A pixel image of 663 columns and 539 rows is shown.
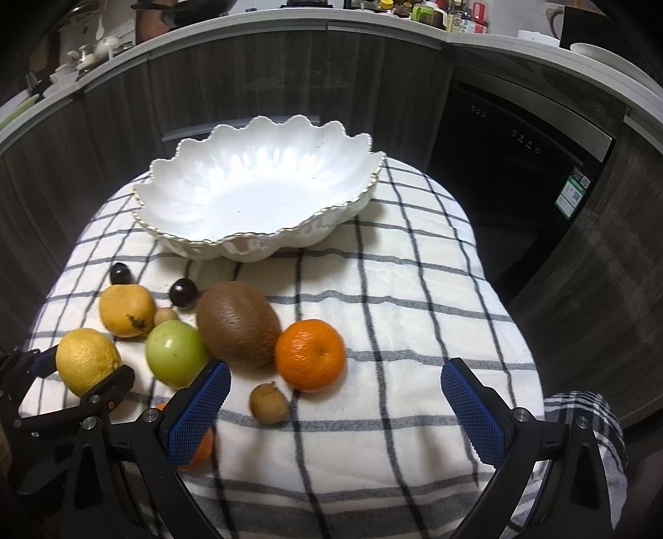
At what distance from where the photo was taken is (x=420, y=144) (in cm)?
78.9

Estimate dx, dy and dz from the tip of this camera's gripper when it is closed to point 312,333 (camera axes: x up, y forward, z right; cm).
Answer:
(0.7, 2.6, -1.5)

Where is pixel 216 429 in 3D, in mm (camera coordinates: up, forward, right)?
(-98, 142, -81)

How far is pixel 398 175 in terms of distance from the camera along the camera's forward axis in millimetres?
366

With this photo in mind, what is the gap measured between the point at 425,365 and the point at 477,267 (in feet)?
0.473

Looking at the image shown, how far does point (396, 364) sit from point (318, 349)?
0.069 m

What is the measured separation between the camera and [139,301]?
163 mm

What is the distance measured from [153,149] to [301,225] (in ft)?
3.167

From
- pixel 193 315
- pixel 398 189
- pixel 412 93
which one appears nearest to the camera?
pixel 193 315

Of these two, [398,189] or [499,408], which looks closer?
[499,408]

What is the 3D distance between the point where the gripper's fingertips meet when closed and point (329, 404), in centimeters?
5.7

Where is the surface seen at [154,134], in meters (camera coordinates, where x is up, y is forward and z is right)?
(0.559, 0.640, -0.669)

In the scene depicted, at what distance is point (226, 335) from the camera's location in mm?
147

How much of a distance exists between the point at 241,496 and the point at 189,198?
325mm

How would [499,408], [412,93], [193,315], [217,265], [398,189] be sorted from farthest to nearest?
[412,93]
[398,189]
[217,265]
[193,315]
[499,408]

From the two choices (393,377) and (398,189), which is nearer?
(393,377)

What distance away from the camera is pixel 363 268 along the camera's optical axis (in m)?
0.242

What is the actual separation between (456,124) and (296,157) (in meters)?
0.568

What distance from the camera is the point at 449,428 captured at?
0.153 meters

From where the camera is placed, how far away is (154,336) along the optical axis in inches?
5.40

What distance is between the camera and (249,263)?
9.32 inches

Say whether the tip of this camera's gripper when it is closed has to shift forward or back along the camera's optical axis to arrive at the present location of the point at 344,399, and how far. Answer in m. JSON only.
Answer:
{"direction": "forward", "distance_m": 0.037}

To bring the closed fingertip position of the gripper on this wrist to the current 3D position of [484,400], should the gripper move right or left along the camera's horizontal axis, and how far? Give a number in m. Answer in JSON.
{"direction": "right", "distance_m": 0.051}

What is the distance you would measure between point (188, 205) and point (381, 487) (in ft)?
1.148

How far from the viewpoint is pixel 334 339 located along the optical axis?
0.519 ft

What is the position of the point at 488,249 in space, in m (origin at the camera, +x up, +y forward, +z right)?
(0.089, 0.549, 0.379)

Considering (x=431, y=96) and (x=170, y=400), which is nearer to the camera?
(x=170, y=400)
